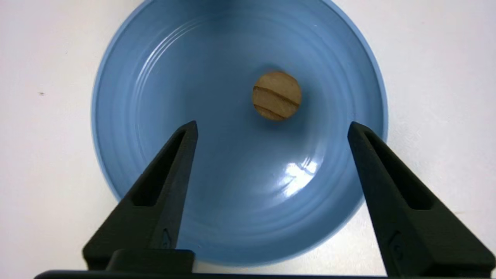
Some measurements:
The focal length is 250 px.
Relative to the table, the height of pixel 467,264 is 134 mm.
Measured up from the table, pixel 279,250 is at 22 mm.
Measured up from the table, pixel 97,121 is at 27 mm.
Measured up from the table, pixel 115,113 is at 17 mm.
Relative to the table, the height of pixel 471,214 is 0 mm.
